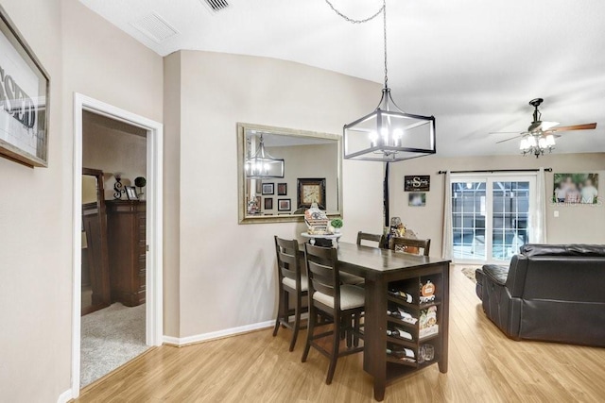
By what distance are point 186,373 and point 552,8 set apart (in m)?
3.84

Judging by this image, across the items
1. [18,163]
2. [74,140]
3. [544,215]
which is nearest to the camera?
[18,163]

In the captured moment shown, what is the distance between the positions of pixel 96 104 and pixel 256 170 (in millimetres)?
1359

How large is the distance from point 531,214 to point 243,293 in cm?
620

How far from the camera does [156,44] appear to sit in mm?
2545

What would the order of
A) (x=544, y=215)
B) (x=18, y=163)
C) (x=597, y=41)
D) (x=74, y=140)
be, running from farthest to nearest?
(x=544, y=215) > (x=597, y=41) > (x=74, y=140) > (x=18, y=163)

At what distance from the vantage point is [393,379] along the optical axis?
6.37 ft

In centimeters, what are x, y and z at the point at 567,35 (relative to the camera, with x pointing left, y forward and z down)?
(-225, 251, -141)

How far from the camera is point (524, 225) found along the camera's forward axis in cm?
612

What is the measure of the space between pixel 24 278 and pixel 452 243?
6.57 metres

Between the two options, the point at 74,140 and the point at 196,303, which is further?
the point at 196,303

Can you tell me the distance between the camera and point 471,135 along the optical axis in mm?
5348

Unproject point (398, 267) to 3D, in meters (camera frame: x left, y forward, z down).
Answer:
(-0.62, 1.90, 0.43)

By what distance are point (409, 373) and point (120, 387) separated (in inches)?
78.3

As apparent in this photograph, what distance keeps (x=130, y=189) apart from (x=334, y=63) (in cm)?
295

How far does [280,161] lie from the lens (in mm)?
3045

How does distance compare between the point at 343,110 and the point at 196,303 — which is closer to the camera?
the point at 196,303

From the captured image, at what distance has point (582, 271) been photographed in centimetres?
249

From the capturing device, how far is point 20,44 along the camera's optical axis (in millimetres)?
1179

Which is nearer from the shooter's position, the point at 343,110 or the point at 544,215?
the point at 343,110

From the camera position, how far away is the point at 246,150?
2.87 meters

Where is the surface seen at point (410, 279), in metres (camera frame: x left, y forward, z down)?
(-0.77, 2.09, 0.56)

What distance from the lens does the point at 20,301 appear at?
54.7 inches
